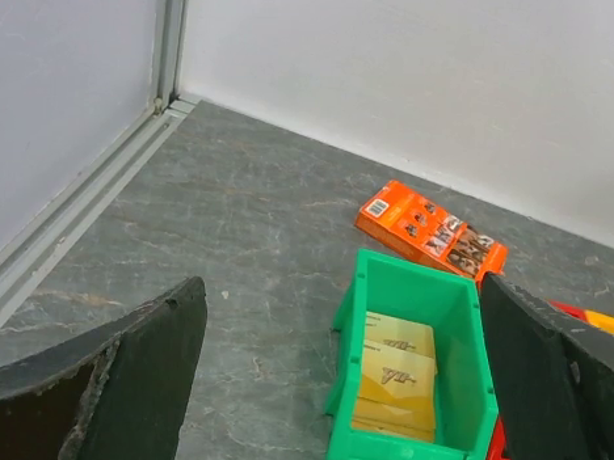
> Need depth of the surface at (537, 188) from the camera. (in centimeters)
Somewhere near 75 cm.
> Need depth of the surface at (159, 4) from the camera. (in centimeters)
Somewhere near 67 cm.
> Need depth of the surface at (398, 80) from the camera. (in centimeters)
Somewhere near 70 cm.
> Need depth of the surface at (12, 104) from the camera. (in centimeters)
Somewhere near 46 cm.
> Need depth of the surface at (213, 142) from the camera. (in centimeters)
Somewhere near 68 cm.
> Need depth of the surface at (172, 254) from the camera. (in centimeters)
Somewhere near 52 cm.
